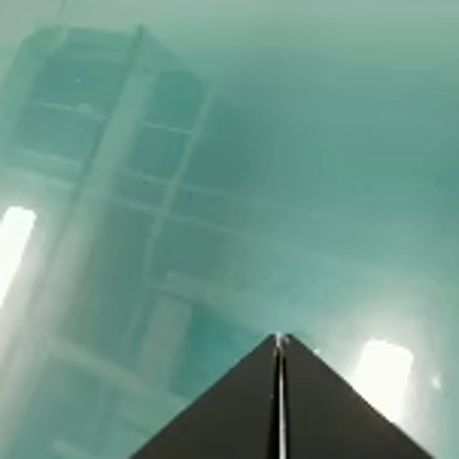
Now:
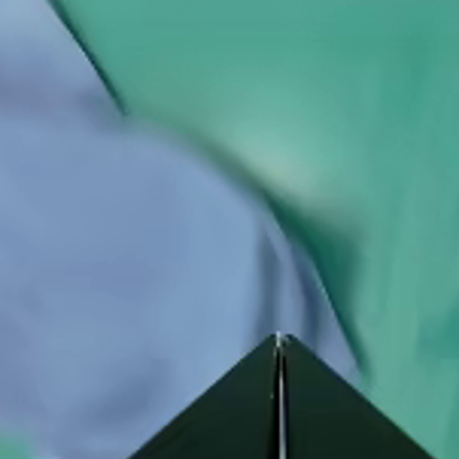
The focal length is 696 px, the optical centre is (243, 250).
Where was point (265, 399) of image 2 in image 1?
on the gripper
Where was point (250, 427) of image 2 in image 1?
on the gripper
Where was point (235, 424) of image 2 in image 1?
on the gripper
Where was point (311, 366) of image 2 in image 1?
on the gripper
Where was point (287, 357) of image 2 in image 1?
on the gripper
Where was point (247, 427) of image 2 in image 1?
on the gripper
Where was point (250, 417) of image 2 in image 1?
on the gripper
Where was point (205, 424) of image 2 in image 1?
on the gripper
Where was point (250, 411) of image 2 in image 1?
on the gripper
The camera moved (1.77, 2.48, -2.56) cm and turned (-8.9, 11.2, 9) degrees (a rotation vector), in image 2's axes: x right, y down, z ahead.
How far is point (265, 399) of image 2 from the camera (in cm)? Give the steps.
Same point in image 1: it moves with the camera, so can't triangulate
Estimated depth ~ 13.1 cm
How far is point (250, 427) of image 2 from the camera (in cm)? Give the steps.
Same point in image 1: it moves with the camera, so can't triangulate
Estimated depth ~ 11.9 cm
